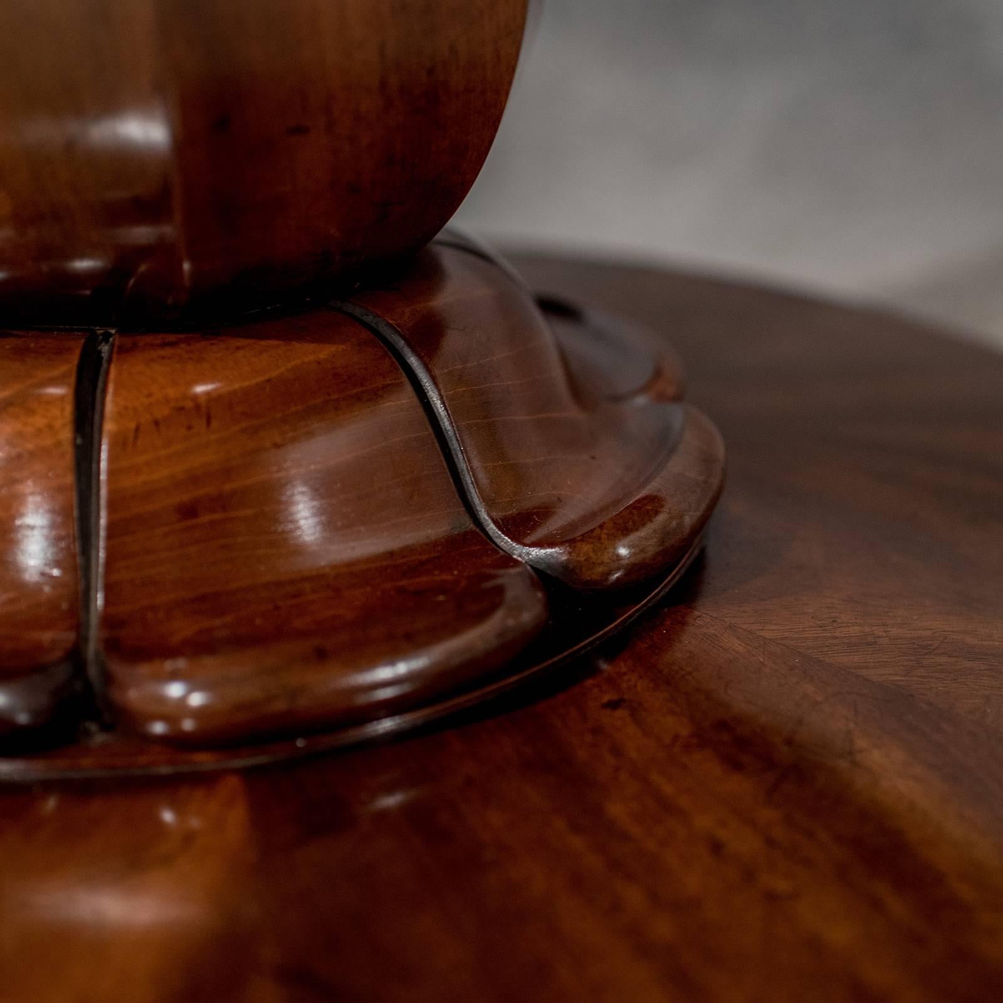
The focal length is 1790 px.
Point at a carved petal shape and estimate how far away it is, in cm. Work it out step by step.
Pixel: (287, 536)
Opposite edges: (121, 338), (419, 699)
Apparent size = sqrt((419 - 121)^2 + (699 - 338)^2) = 468 px
True size: about 11.0 cm
Depth = focal length * true size / apparent size = 1790 * 11.0 / 468 = 42.1 cm
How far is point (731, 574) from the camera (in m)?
0.49
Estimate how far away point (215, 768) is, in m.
0.41
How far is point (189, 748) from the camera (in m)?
0.41
